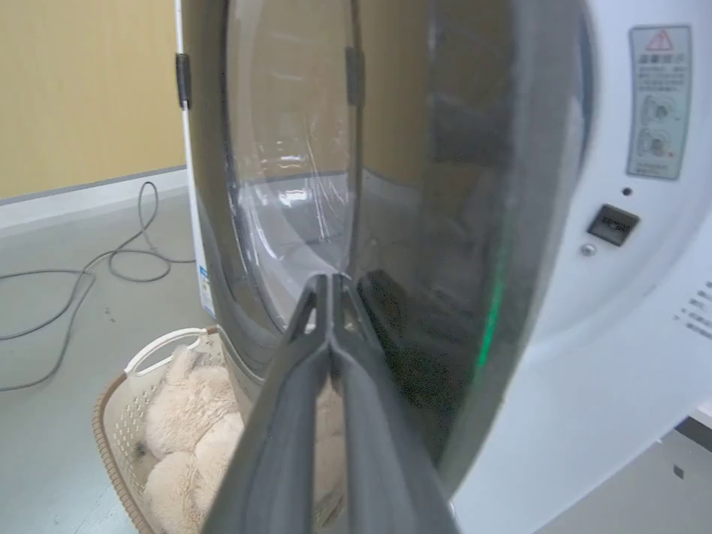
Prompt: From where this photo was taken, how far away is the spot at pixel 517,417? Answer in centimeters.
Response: Approximately 33.6 cm.

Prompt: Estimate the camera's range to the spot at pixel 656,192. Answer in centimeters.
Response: It's 22.8 cm away.

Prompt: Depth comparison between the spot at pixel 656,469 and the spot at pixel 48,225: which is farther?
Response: My answer is the spot at pixel 48,225.

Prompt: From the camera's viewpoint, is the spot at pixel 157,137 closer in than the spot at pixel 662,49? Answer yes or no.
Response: no

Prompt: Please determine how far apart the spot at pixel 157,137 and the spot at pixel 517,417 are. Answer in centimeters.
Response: Roughly 111.1 cm in a straight line.

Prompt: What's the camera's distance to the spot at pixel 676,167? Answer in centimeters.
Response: Roughly 21.8 cm.

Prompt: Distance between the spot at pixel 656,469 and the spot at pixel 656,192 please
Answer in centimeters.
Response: Roughly 65.9 cm in a straight line.

